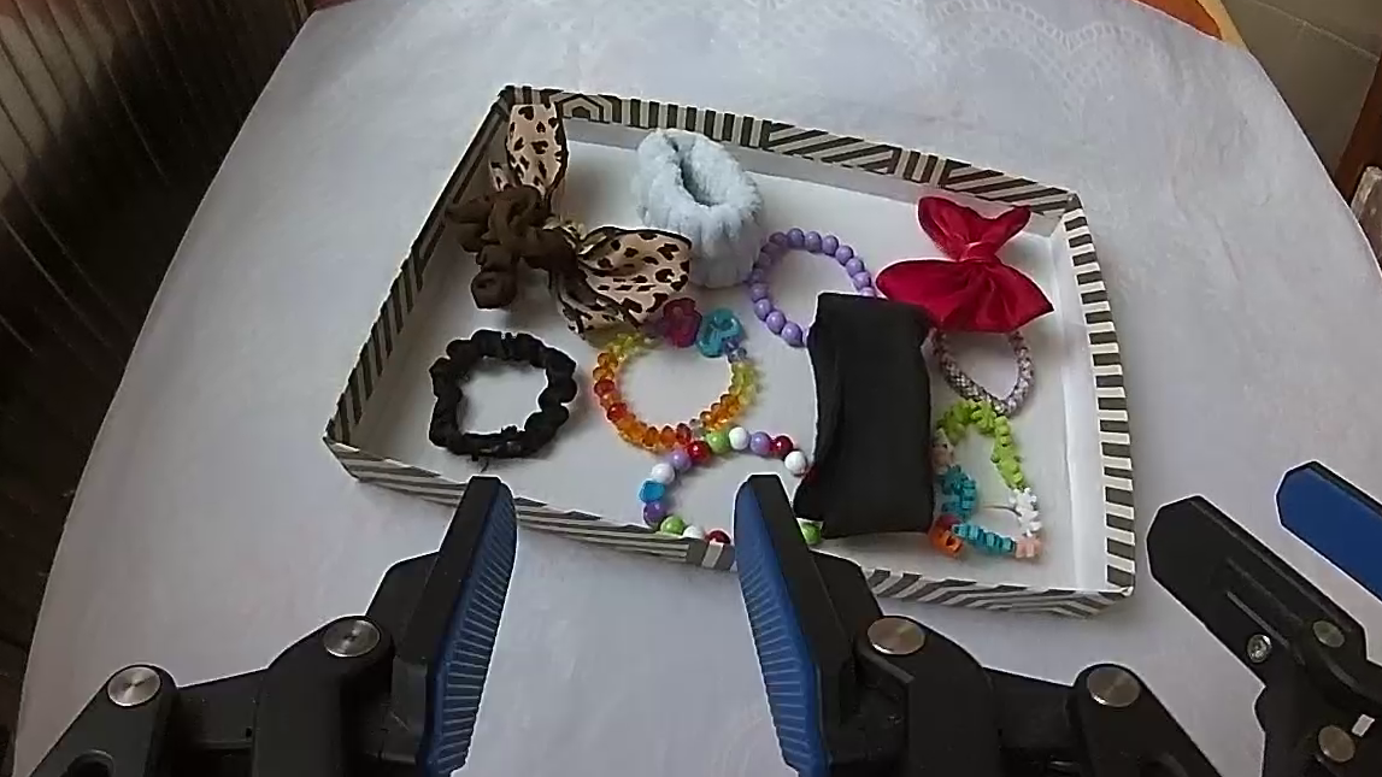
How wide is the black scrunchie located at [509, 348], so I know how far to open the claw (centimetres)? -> 6.2cm
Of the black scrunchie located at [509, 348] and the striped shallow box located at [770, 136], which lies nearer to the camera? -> the black scrunchie
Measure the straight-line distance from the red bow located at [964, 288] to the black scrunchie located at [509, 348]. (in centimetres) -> 21.2cm
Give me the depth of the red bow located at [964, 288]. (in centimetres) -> 32.3cm
